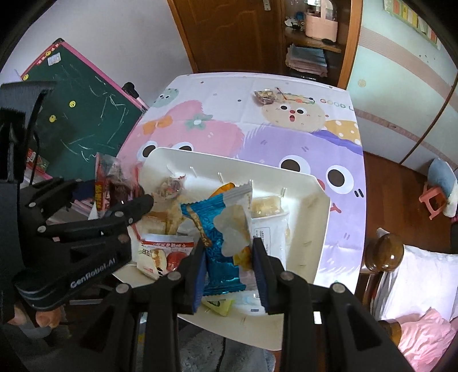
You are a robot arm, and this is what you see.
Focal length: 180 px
Which is nearer to us in this shot, the blue snack bag seen at (222, 241) or the spot at pixel (162, 86)? Answer: The blue snack bag seen at (222, 241)
the depth at the spot at pixel (258, 140)? Use inches. Roughly is fine. Answer: 15 in
hey which is further back, the spot at pixel (350, 271) or the spot at pixel (114, 109) Answer: The spot at pixel (114, 109)
If you measured straight from the spot at pixel (160, 60) to the spot at pixel (114, 109) with a ruler, what would you get? Use inches. Roughly is fine. Answer: 32 in
Can you estimate how far the spot at pixel (258, 140) is from the blue snack bag seen at (222, 241)? Use inches. Roughly is fine. Answer: 12 in
how much behind the spot at pixel (248, 260) is the spot at pixel (160, 60)
Use inches. Roughly is fine. Answer: 35 in
Can you estimate how far the spot at pixel (162, 86) is from the spot at pixel (248, 260)? Use inches. Roughly is fine. Answer: 60 in
